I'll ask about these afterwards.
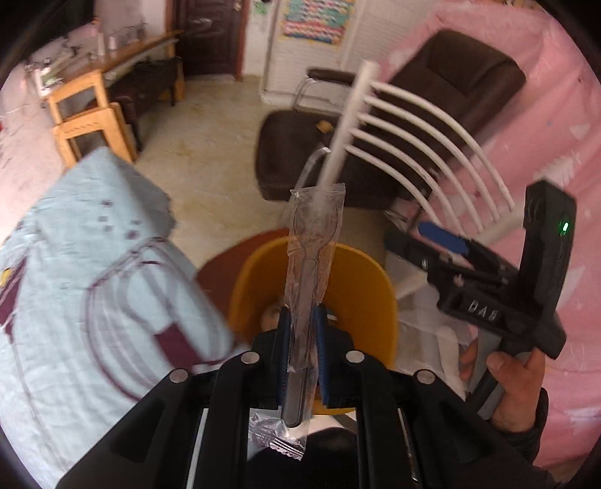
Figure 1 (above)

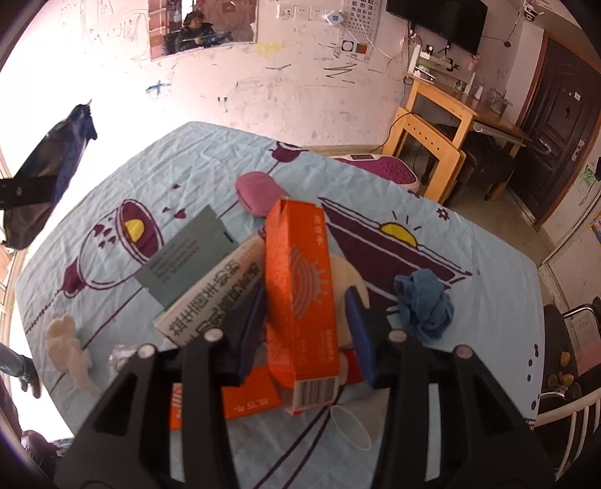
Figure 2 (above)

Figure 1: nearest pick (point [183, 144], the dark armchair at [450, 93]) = The dark armchair at [450, 93].
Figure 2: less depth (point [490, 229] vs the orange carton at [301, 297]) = The orange carton at [301, 297].
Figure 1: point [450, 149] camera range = 27.7 centimeters.
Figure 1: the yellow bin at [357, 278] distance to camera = 36.2 centimeters.
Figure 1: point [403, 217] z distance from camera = 77.7 centimeters.
